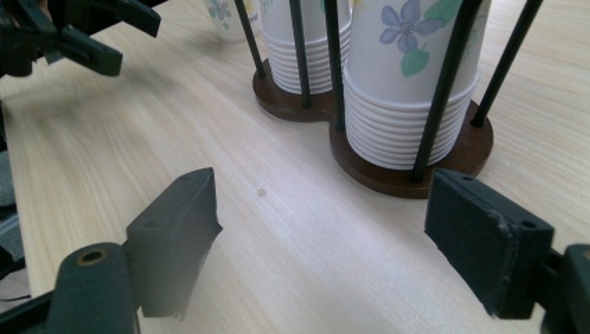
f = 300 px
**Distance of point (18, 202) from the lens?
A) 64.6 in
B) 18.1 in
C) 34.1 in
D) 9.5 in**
D) 9.5 in

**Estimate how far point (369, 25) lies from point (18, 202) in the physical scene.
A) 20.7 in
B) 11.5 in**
B) 11.5 in

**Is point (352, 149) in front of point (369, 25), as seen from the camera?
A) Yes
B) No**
B) No

